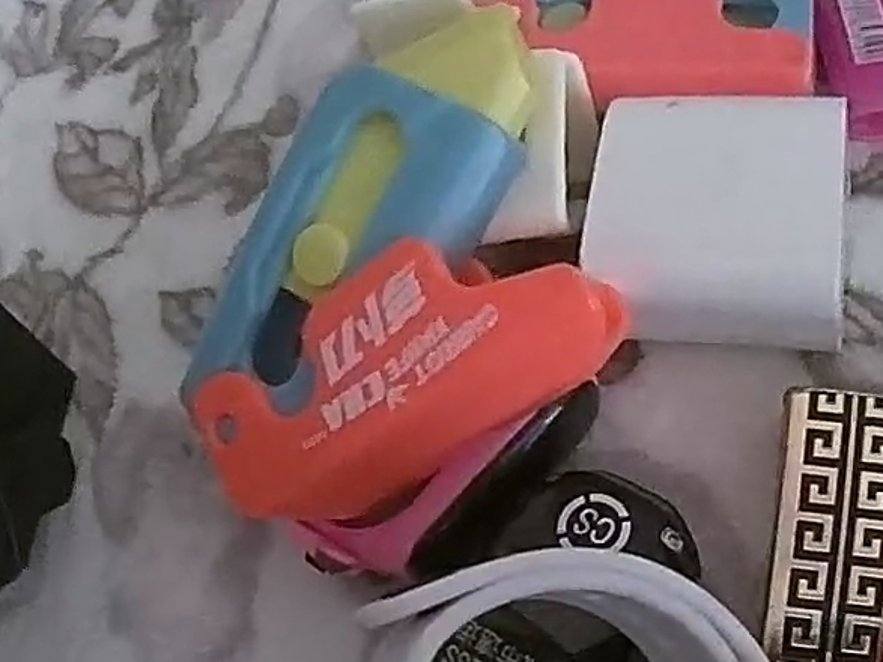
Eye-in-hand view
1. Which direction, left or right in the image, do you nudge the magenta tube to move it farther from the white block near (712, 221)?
Right.
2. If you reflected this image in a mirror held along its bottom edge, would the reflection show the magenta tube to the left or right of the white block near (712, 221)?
Right.
